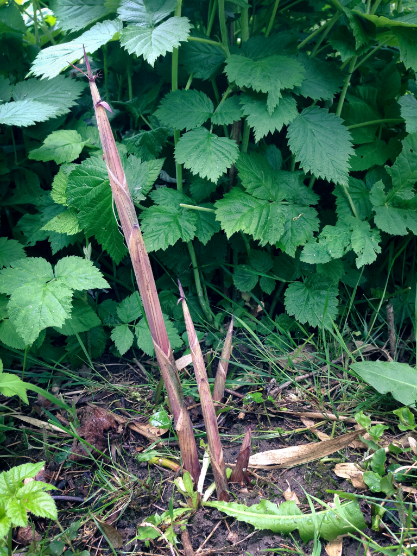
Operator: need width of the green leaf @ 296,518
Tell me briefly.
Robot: 0.040 metres, roughly.
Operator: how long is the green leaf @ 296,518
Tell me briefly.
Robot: around 0.170 metres
